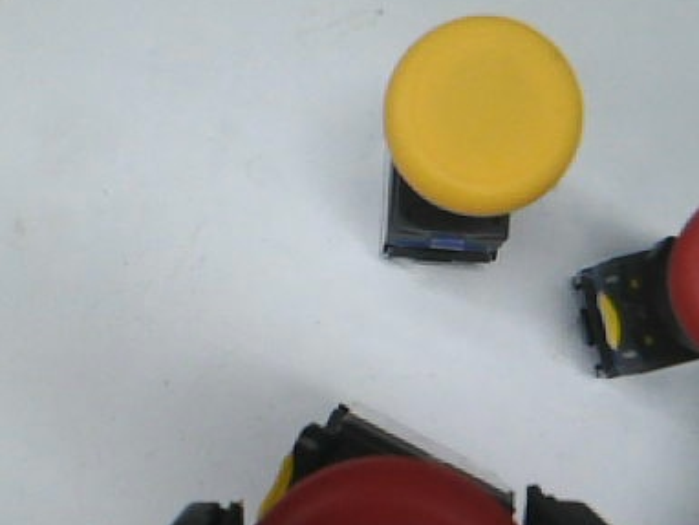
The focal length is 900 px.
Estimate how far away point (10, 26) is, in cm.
24.0
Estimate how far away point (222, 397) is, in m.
0.24
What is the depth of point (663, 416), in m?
0.25
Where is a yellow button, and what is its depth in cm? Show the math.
Position in the image: (482, 117)
Edges: (483, 17), (483, 214)
Size in pixels = 214 - 17 = 197 px
Real size ≈ 3.7 cm
Depth = focal length * real size / size in pixels = 900 * 3.7 / 197 = 16.9 cm
